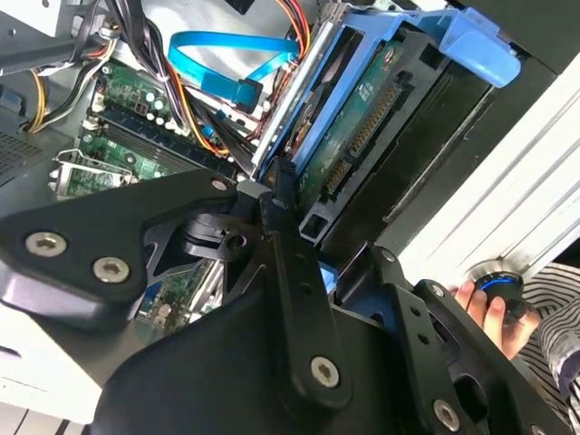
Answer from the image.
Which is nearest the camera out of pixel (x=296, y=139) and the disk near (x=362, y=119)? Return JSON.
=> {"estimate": "disk near (x=362, y=119)"}
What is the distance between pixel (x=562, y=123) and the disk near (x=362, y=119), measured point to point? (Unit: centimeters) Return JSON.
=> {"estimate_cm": 34.4}
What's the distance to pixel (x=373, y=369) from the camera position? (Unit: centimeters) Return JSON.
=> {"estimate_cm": 7.7}
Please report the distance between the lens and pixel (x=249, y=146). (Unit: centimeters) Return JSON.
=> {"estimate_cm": 29.0}
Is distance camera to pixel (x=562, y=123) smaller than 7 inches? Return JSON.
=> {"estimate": false}
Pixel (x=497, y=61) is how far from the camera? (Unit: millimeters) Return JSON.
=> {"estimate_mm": 98}
